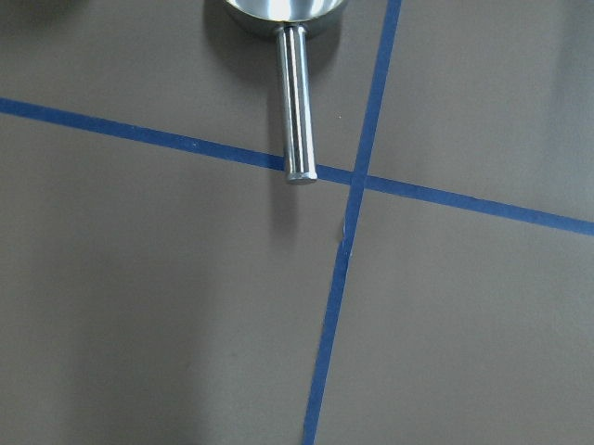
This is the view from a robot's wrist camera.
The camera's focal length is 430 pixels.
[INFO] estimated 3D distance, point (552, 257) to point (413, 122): 0.145 m
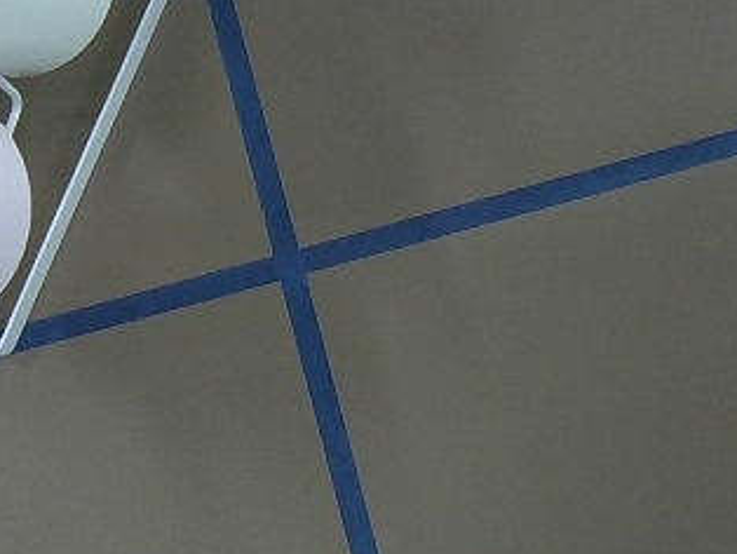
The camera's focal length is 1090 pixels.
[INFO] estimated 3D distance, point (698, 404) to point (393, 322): 0.118 m
